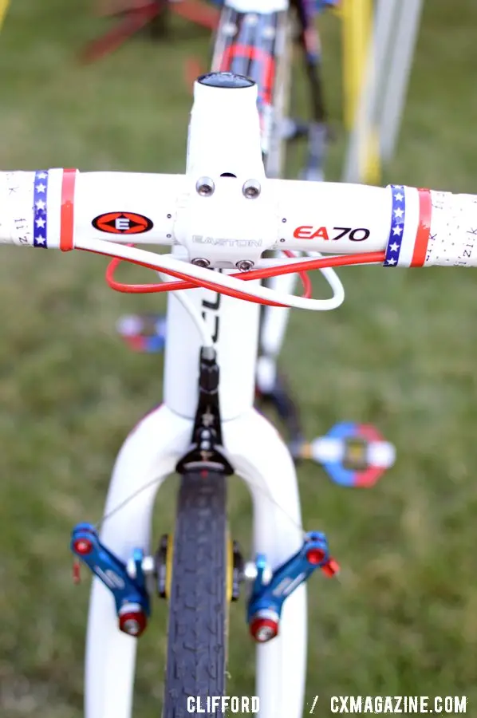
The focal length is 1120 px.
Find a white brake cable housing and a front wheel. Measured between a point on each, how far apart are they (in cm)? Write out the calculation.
White brake cable housing: at (214, 278), depth ≈ 56.9 cm
Front wheel: at (199, 596), depth ≈ 64.3 cm
Gap across the image ≈ 17.7 cm
Depth gap = 64.3 - 56.9 = 7.4 cm
Straight-line distance = √(gap across the image² + depth gap²) = √(17.7² + 7.4²) = 19.2 cm
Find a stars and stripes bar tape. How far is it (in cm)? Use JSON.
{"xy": [408, 226], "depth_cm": 57.7}
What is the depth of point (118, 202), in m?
0.573
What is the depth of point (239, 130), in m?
0.563
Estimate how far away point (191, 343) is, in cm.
69.0
